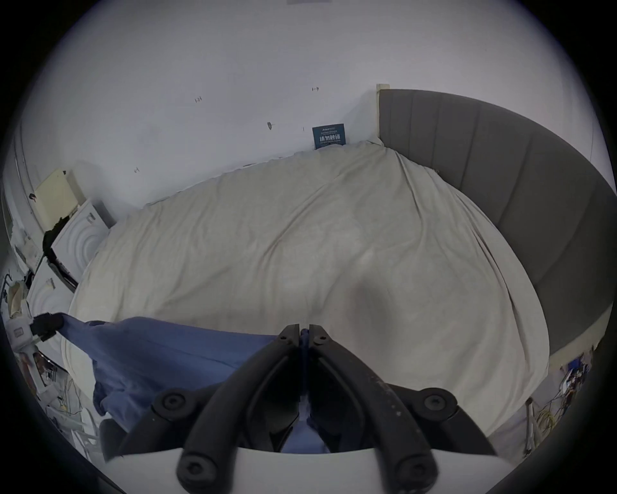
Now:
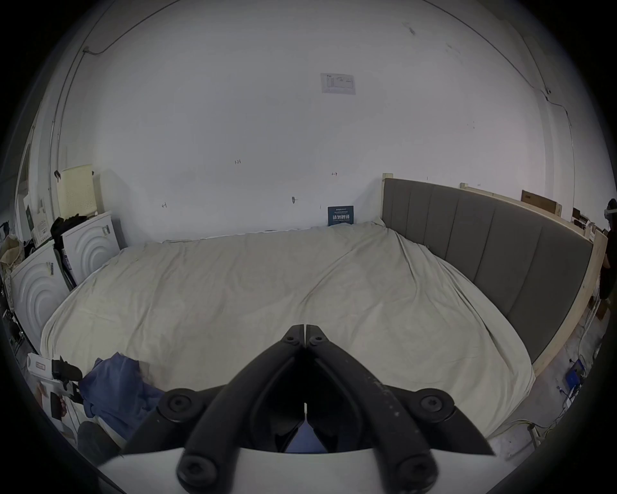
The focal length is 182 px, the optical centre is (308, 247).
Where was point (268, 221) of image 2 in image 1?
[245, 155]
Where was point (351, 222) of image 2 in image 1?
[342, 143]
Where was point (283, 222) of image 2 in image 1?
[263, 153]
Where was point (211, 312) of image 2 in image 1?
[174, 280]
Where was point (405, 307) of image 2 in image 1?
[405, 256]
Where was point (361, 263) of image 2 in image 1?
[349, 192]
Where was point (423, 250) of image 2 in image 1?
[431, 175]
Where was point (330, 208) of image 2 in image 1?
[315, 129]
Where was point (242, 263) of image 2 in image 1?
[210, 211]
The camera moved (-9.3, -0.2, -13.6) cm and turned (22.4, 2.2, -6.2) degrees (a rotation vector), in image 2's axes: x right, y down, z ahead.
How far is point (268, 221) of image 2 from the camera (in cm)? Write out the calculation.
In image 1: (245, 155)
Lens distortion: too large to triangulate
Depth ~ 117.5 cm
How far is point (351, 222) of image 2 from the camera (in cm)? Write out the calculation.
In image 1: (342, 143)
Lens distortion: too large to triangulate
Depth ~ 122.1 cm
